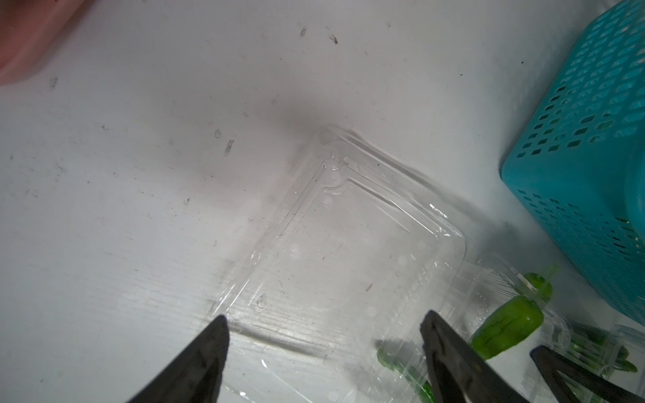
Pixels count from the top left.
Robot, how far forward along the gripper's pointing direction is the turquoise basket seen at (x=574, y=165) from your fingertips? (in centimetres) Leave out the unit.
9.3
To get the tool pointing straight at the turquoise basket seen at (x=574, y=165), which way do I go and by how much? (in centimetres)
right by 18.4; up by 3.4
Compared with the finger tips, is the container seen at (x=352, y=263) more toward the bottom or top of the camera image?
top
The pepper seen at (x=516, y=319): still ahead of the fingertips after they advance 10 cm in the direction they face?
no
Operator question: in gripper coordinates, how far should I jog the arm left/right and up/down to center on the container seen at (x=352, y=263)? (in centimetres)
right by 2.7; down by 4.5
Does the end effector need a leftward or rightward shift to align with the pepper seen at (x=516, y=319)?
right
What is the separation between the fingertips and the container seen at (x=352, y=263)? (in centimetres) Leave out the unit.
10.0
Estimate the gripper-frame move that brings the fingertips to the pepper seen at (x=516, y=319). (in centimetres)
right by 15.1; down by 6.9; forward by 5.3
